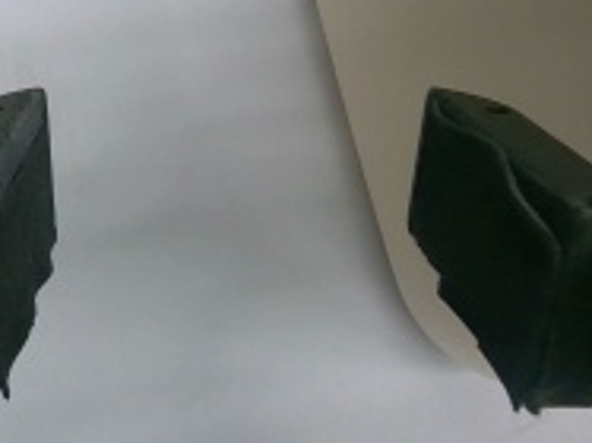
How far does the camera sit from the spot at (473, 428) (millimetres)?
~192 millimetres.

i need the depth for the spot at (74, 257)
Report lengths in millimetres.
~176 millimetres.

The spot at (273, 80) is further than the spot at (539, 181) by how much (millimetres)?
~115 millimetres.

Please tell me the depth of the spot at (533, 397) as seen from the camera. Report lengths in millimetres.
~89 millimetres.

